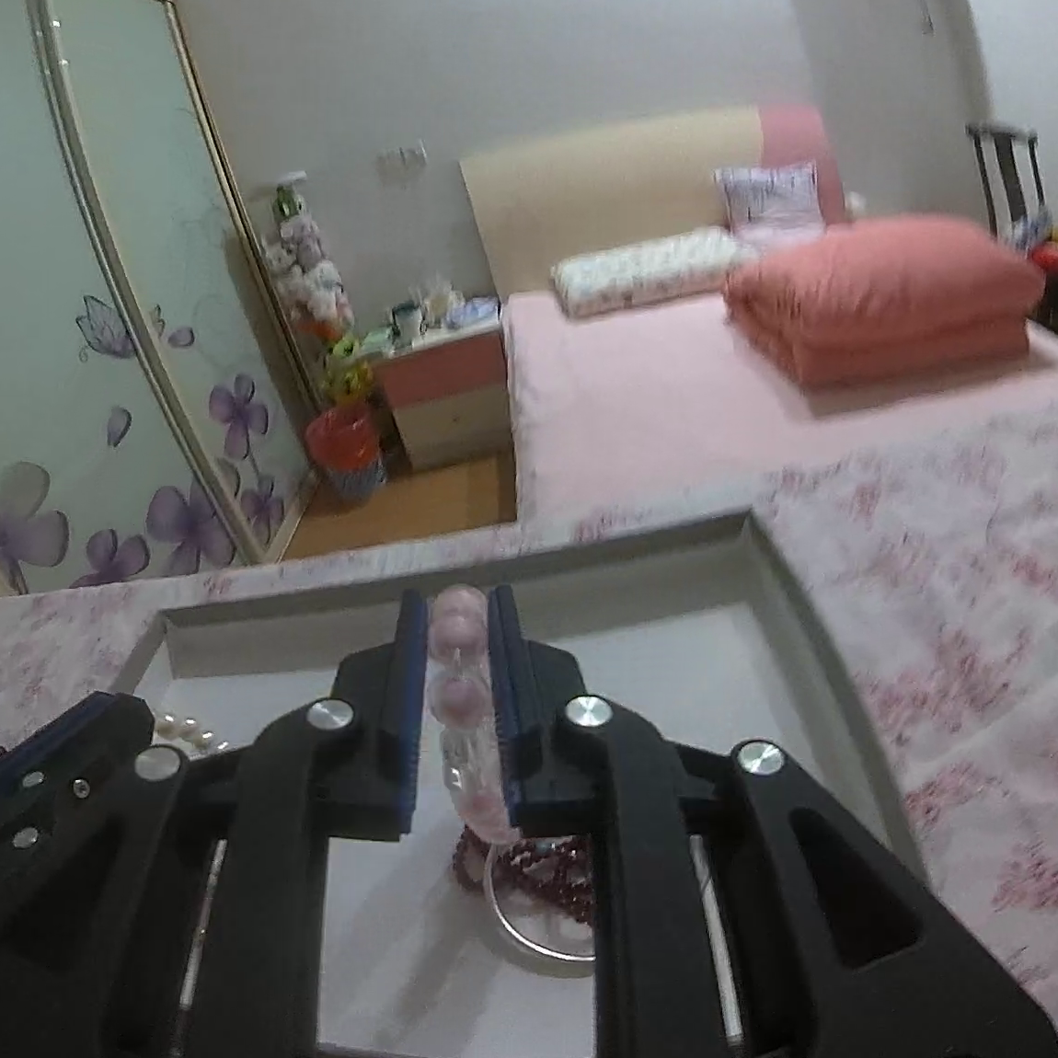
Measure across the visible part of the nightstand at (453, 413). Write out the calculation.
Real size ≈ 47.5 cm
Edge pixels: (433, 332), (465, 459)
Apparent size = √((465 - 433)² + (459 - 332)²) = 131 px
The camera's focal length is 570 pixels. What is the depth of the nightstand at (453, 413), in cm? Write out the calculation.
Depth = focal length · real size / apparent size = 570 · 47.5 / 131 = 206.7 cm
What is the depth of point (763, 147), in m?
1.650
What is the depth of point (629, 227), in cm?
187.2
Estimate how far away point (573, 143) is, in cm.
176.5
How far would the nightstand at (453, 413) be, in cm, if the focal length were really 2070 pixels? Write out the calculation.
Depth = focal length · real size / apparent size = 2070 · 47.5 / 131 = 750.6 cm
